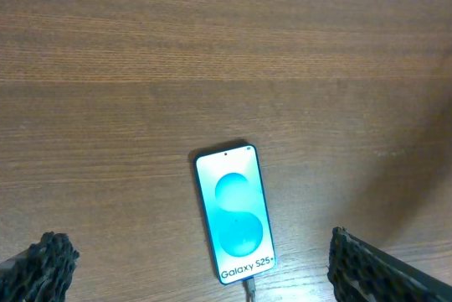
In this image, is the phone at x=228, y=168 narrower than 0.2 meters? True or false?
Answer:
true
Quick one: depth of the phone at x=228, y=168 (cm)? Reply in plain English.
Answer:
In this image, the depth of the phone at x=228, y=168 is roughly 31.1 centimeters.
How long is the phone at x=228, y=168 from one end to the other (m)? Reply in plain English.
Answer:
In the real world, the longest dimension of the phone at x=228, y=168 is about 0.155 meters.
